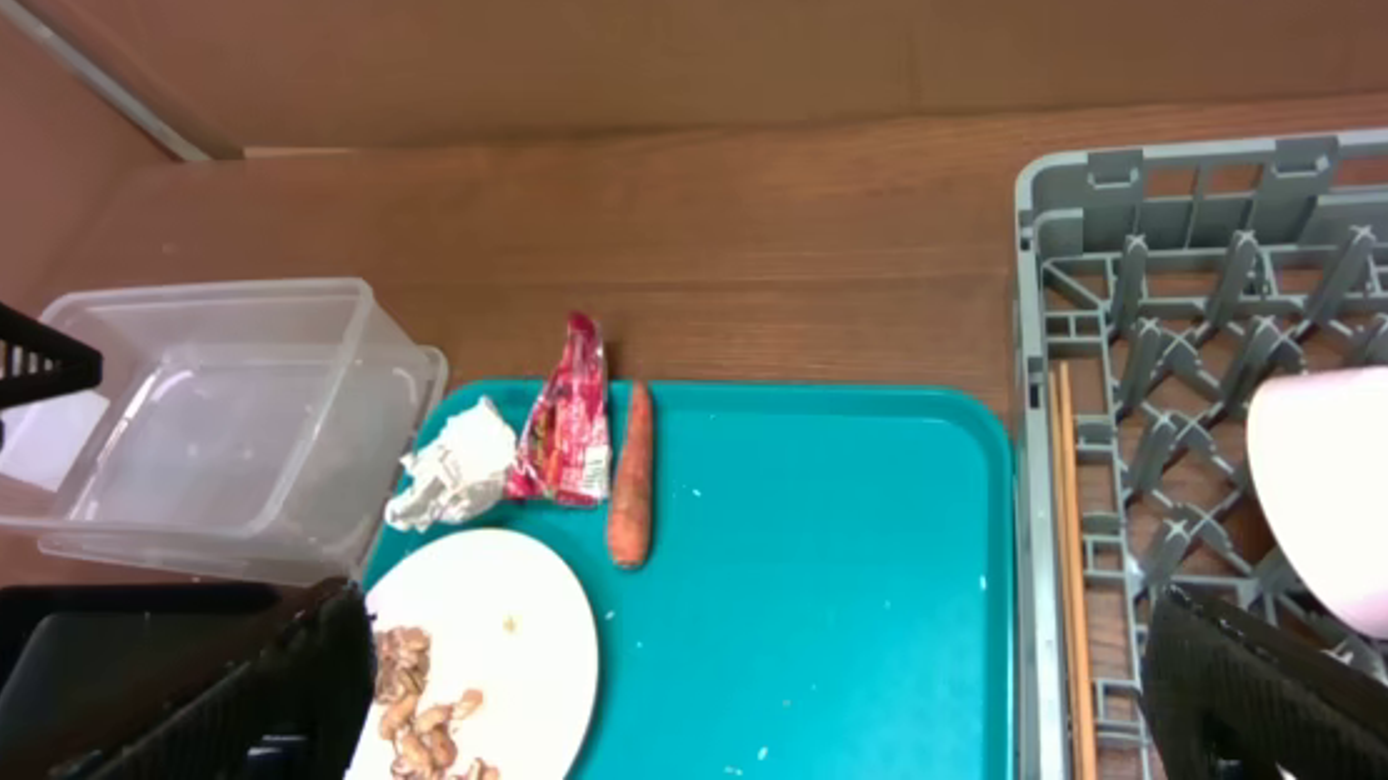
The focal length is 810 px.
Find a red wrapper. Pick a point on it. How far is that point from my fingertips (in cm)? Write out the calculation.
Where the fingertips would meet: pixel (754, 624), depth ≈ 9.5 cm
Red wrapper: pixel (566, 446), depth ≈ 55.1 cm
Ahead = object depth - fingertip depth = 55.1 - 9.5 = 45.6 cm
Right of the fingertips ≈ -12.8 cm
Down from the fingertips ≈ 4.6 cm
Straight-line distance = √(ahead² + right² + down²) = √(45.6² + (-12.8)² + 4.6²) = 47.6 cm
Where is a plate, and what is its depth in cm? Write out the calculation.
Position in the image: (481, 588)
Edges: (424, 697), (592, 613)
Apparent span = √((592 - 424)² + (697 - 613)²) = 188 px
Actual span ≈ 11.4 cm
Distance from the camera = focal length × actual span / apparent span = 810 × 11.4 / 188 = 49.1 cm
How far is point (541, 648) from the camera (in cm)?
48.0
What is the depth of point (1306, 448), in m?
0.341
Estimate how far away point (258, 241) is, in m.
0.795
